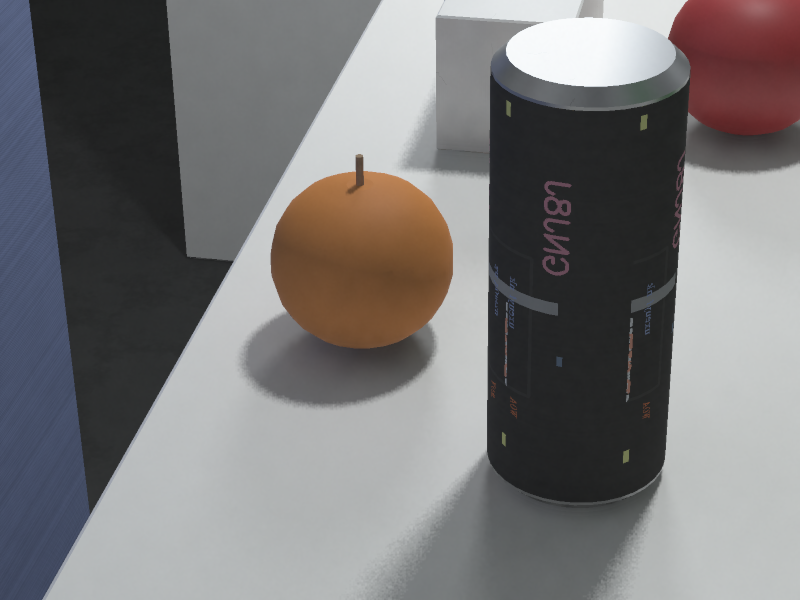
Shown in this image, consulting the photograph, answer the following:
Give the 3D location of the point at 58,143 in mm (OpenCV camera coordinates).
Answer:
(-423, -194, 2461)

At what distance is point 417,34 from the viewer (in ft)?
2.865

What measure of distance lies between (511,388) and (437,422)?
5.8 centimetres

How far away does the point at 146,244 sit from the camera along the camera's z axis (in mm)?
2238

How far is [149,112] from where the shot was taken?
2533mm

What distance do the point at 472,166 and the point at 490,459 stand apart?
7.96 inches

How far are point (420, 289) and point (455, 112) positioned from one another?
0.156 metres

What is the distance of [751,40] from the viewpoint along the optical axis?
74.4cm

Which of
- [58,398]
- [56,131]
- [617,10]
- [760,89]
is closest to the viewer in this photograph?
[760,89]

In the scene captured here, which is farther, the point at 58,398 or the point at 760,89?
the point at 58,398

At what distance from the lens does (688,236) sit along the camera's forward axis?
2.342 feet

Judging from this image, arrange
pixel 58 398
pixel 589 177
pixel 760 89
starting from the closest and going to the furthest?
pixel 589 177
pixel 760 89
pixel 58 398

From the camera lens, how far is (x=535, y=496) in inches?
22.59

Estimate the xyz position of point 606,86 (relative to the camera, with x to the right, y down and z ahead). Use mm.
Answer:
(53, -55, 508)

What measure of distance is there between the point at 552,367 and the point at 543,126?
73mm

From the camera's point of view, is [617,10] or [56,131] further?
[56,131]

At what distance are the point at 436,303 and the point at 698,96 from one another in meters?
0.178

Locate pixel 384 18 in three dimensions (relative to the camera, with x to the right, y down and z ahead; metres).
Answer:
(-0.007, -0.126, 0.889)

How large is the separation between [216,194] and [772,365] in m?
1.555

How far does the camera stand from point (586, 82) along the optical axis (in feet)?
1.672

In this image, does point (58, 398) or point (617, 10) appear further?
point (58, 398)

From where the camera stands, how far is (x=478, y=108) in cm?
76.3

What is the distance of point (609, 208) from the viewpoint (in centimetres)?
52.1
